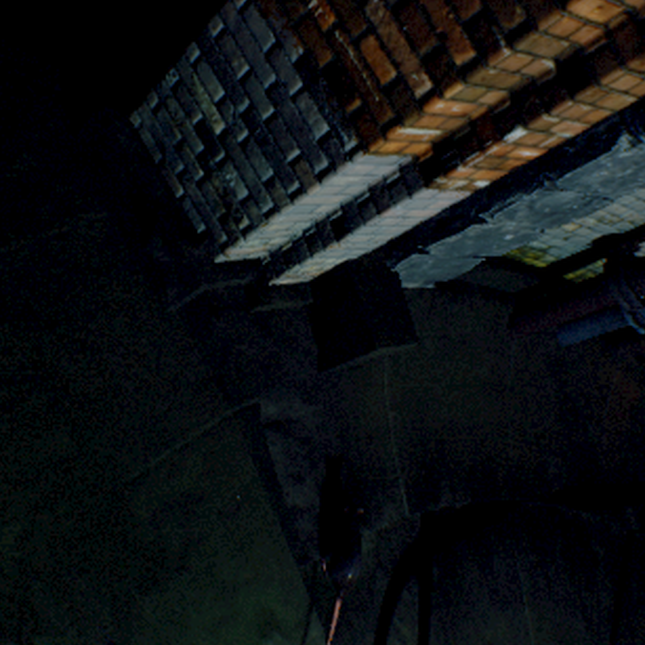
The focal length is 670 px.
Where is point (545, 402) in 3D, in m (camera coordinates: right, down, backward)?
(1.67, 0.58, -5.17)

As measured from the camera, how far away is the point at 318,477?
362cm

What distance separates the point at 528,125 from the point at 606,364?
3726 millimetres

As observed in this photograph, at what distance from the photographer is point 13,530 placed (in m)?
2.90

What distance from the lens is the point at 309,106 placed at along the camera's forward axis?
2.59 metres

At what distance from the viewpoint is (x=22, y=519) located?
9.62 ft

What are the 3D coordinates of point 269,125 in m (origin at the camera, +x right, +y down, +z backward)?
(-0.22, -0.83, -2.74)

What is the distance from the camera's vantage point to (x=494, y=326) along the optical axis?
15.5ft

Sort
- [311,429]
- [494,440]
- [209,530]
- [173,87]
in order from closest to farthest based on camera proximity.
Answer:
[173,87], [209,530], [311,429], [494,440]

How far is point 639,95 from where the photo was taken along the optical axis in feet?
7.84

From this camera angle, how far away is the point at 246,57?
2.66 metres

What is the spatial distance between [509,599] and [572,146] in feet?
9.89

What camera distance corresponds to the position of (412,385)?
167 inches

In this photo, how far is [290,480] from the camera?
137 inches

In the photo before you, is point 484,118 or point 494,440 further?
point 494,440

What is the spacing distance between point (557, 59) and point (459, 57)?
36 cm

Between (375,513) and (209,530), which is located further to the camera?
(375,513)

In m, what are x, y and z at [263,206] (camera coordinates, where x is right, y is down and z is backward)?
(-0.27, -0.52, -2.96)

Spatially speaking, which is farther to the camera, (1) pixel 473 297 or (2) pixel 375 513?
(1) pixel 473 297

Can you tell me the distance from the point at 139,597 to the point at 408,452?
1723mm

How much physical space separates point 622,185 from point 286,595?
256cm

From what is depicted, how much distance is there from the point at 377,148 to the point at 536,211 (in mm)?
1083

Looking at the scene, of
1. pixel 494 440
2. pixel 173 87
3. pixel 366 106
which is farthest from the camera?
pixel 494 440
